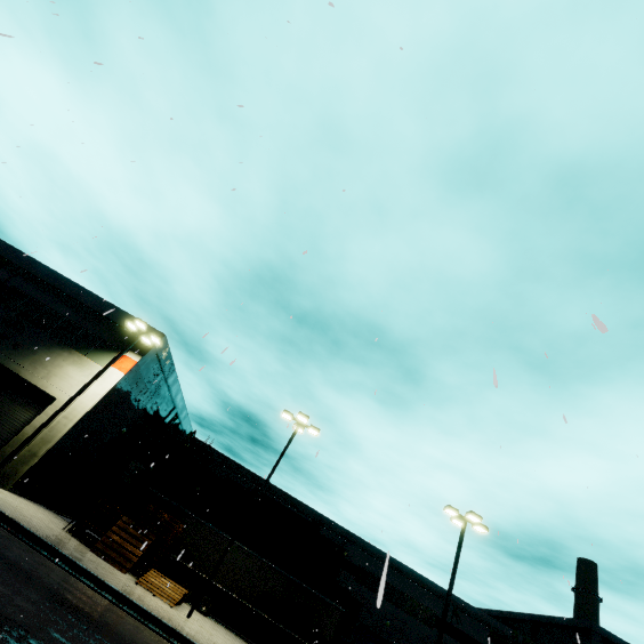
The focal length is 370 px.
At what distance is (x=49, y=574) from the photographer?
11.1 m

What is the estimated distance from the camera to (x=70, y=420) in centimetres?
2126

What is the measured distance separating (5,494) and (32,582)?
10.9 m

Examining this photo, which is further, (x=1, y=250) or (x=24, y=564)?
(x=1, y=250)

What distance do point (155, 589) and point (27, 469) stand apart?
942cm

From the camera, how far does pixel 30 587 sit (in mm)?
9167

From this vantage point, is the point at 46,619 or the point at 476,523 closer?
the point at 46,619

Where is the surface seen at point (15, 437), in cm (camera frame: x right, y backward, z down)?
(-1634, -2053, 615)

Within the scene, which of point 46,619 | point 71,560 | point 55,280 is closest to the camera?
point 46,619

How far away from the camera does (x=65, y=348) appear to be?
23.7 meters

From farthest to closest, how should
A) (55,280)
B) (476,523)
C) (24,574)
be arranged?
(55,280) > (476,523) > (24,574)

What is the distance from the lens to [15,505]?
16679 mm

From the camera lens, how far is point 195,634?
46.0 ft

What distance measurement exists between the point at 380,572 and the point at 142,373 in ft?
106

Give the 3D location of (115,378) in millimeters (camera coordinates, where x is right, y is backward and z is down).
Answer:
(-12503, -23003, 3401)

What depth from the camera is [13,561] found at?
33.7 ft

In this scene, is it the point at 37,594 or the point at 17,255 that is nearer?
the point at 37,594

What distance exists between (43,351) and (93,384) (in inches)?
154

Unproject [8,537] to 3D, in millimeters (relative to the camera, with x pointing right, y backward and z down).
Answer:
(-9951, -12348, 6832)

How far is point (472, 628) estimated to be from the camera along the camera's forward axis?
37.7 meters

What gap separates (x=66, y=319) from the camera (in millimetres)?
24943

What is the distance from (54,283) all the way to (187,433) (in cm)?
2088

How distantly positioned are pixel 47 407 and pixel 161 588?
1197 cm
